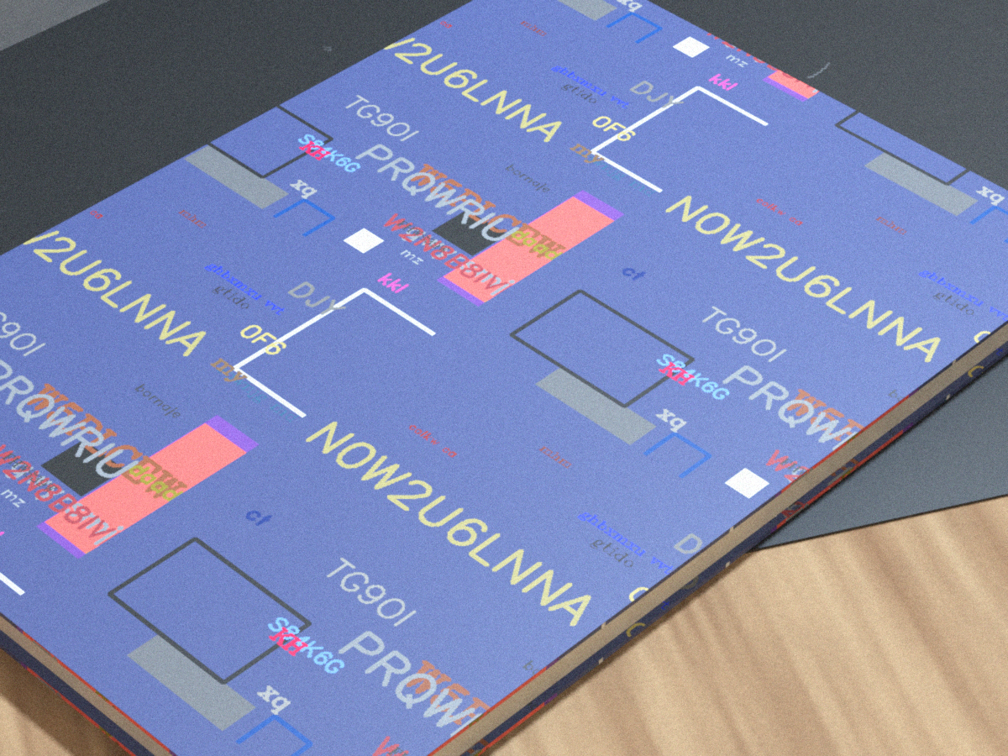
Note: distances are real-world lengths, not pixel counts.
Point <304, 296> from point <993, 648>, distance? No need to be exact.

136 mm

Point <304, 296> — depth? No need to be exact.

490 mm

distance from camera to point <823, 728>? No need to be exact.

428 mm

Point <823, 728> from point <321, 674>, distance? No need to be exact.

78 mm

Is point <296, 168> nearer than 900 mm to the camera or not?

yep

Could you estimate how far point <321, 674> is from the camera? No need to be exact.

420 mm

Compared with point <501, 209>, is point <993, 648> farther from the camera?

nope

